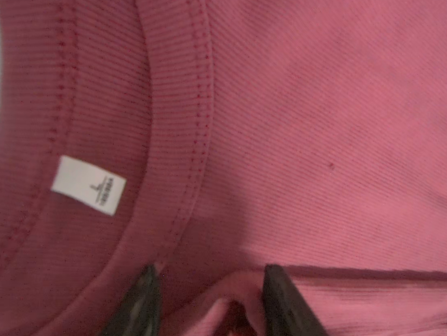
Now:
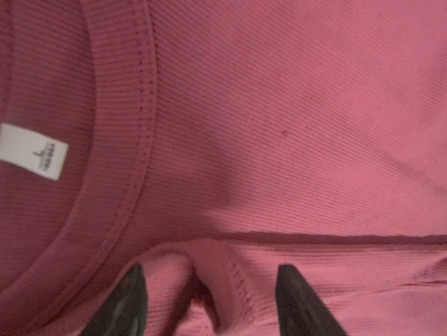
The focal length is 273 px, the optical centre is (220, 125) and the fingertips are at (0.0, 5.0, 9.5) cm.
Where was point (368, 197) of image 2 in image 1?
[409, 232]
